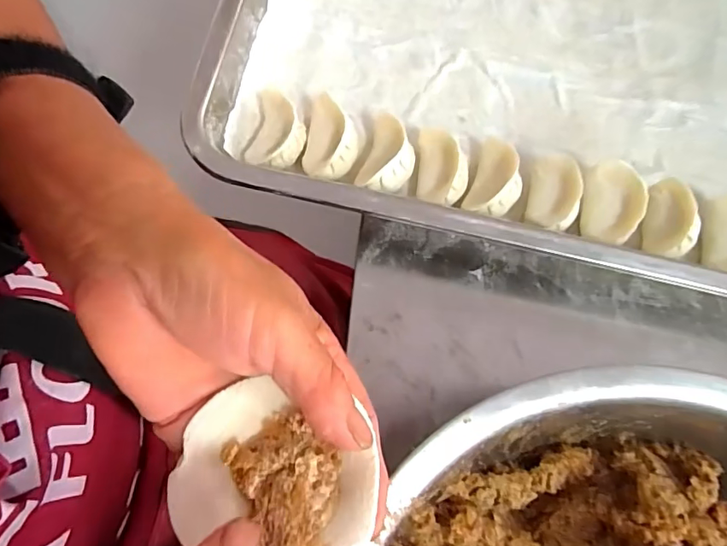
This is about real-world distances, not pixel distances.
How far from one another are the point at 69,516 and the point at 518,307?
266 mm

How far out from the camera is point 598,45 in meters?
0.363

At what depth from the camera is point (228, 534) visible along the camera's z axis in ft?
0.449

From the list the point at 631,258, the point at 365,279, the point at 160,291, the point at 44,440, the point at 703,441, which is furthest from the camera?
the point at 365,279

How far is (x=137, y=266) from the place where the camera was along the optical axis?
16.1cm

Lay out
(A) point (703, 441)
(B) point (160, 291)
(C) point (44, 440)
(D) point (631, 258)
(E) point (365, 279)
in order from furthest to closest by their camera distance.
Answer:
(E) point (365, 279) > (D) point (631, 258) > (A) point (703, 441) > (C) point (44, 440) > (B) point (160, 291)

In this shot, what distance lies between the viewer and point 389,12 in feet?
1.193

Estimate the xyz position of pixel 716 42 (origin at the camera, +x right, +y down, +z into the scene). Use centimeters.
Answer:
(24.2, -15.8, 36.3)

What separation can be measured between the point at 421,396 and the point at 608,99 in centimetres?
23.5

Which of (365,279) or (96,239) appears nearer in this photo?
(96,239)

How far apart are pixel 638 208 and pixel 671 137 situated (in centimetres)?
7.9

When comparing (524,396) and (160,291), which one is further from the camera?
(524,396)

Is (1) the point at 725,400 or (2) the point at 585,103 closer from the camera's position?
(1) the point at 725,400

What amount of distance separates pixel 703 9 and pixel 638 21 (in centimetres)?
4.8

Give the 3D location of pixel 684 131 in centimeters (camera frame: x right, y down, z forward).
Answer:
(21.1, -9.3, 34.5)

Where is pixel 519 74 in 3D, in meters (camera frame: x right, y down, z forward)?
(0.106, -0.135, 0.355)

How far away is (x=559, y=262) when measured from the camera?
320 millimetres

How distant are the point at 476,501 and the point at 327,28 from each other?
0.316m

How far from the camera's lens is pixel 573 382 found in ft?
0.726

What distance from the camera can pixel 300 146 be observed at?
1.047 feet

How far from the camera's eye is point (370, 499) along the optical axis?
170mm

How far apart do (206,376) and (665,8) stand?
398 mm

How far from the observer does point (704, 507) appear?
0.764ft
